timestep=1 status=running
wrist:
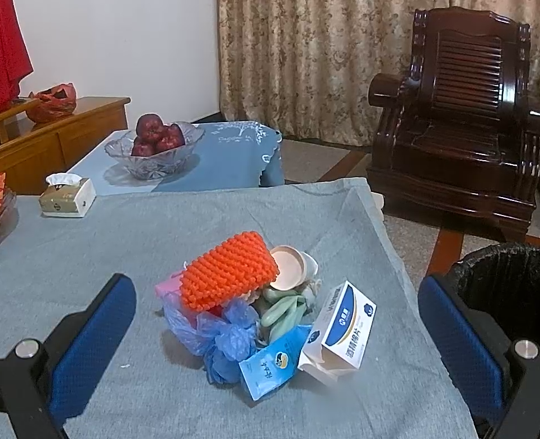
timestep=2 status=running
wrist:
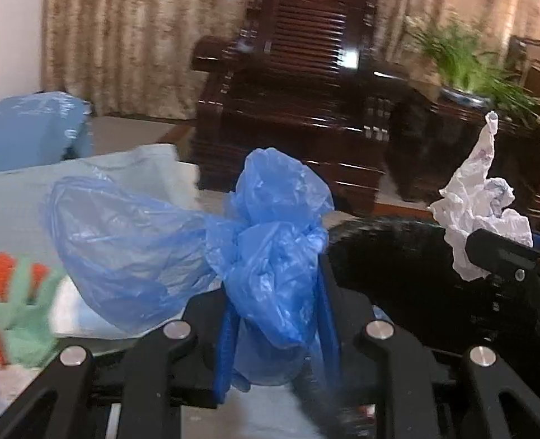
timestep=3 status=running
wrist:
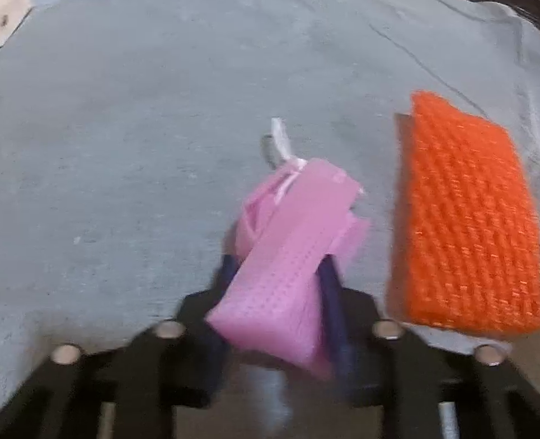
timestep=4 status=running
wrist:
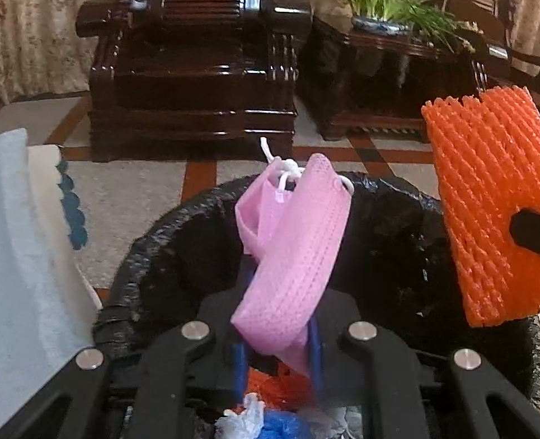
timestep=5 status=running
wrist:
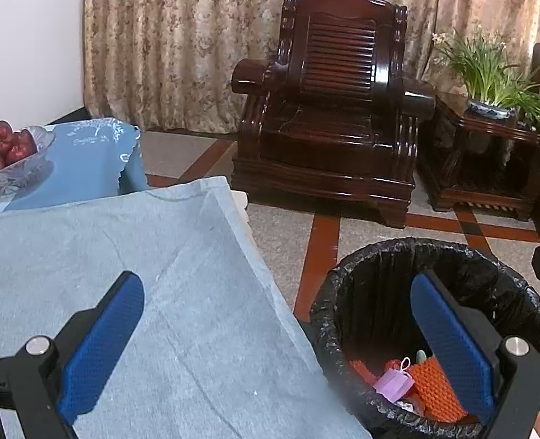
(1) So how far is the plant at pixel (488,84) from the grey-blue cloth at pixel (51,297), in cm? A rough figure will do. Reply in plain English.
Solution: My estimate is 181 centimeters.
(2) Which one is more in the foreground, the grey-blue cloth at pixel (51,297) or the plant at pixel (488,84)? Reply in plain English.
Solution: The closer one is the grey-blue cloth.
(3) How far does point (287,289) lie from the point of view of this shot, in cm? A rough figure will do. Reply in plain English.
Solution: Point (287,289) sits about 115 centimeters away.
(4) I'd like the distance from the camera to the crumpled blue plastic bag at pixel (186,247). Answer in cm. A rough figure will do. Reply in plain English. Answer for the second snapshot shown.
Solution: It's roughly 12 centimeters from the lens.
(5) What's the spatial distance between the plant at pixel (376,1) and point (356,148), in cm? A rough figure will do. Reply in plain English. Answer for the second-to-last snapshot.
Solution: The distance is about 68 centimeters.
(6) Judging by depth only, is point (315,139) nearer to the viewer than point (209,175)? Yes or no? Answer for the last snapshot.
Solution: yes
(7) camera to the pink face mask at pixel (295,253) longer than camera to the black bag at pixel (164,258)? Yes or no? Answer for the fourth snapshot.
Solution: no
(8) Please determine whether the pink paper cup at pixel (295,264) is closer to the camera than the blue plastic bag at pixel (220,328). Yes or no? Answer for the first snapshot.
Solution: no
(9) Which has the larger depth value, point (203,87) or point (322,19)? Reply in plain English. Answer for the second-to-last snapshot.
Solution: Point (322,19), it's more distant.
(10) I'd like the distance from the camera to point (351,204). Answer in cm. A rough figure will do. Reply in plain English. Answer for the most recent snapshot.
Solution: Approximately 160 centimeters.
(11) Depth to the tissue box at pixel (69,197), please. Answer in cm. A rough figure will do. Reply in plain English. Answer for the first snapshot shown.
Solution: I'd estimate 65 centimeters.
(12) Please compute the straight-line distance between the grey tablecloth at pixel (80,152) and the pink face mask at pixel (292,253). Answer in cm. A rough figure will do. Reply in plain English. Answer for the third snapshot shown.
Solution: Estimated: 13 centimeters.
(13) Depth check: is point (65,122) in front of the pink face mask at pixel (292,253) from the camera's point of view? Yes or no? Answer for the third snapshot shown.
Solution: no
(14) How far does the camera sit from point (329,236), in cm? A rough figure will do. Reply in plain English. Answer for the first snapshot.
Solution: Depth: 57 centimeters.
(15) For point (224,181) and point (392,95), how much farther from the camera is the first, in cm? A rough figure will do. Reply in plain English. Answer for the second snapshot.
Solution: Around 30 centimeters deeper.
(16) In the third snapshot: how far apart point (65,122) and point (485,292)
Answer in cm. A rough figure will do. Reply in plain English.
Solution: They're about 23 centimeters apart.
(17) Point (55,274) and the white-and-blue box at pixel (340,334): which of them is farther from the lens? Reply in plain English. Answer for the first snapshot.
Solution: Point (55,274) is the farther one.
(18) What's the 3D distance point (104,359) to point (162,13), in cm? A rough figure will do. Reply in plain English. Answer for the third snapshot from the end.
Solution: My estimate is 28 centimeters.
